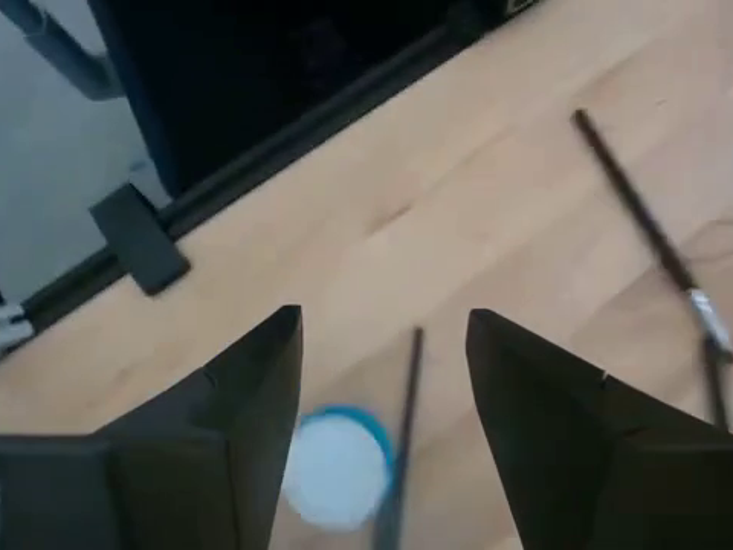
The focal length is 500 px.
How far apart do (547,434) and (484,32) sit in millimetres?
255

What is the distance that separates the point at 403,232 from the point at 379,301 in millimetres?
36

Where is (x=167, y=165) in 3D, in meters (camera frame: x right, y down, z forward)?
(-0.105, -0.058, 0.256)

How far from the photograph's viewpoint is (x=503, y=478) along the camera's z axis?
0.090 meters

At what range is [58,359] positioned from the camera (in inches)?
8.97

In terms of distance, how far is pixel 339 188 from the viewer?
0.249 m

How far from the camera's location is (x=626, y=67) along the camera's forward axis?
0.266 meters

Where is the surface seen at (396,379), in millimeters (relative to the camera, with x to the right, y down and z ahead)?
(13, 47, 224)

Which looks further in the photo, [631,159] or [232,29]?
[232,29]

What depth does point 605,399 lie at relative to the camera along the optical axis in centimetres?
6.8

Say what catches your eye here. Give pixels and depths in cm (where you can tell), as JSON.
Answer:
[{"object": "brush", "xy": [408, 413], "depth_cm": 22.0}, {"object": "blue-capped bottle", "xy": [338, 468]}]

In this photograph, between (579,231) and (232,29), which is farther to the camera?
(232,29)

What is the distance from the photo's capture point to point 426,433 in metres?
0.217

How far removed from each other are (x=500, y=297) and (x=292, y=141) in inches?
5.15

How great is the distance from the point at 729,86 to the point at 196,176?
28.1cm

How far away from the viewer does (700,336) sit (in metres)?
0.227

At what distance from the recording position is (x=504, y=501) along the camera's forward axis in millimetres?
209

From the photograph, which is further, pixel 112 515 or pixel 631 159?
pixel 631 159
